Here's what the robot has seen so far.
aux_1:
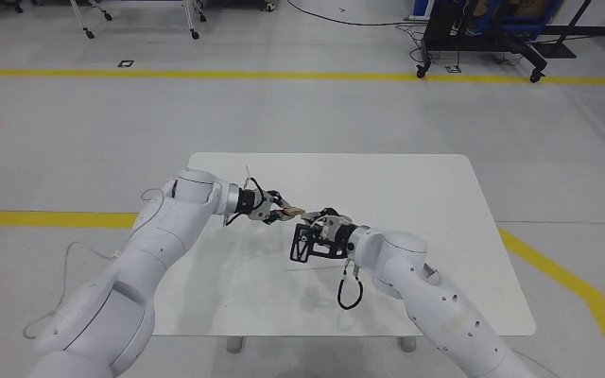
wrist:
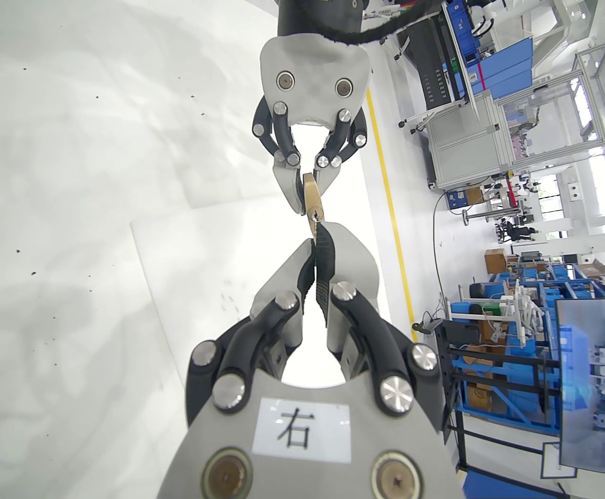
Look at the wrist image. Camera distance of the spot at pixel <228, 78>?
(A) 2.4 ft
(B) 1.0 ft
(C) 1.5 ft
B

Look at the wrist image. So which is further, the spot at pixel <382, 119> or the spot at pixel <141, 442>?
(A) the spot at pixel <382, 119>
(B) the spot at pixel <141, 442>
A

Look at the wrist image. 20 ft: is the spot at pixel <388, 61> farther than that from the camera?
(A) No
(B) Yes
A

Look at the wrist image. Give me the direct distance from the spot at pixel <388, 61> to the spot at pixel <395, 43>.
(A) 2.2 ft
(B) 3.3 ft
A

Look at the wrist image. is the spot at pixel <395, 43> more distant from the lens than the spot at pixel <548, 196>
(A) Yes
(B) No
B

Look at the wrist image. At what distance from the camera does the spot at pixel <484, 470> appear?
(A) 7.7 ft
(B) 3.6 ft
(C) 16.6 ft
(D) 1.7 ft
A

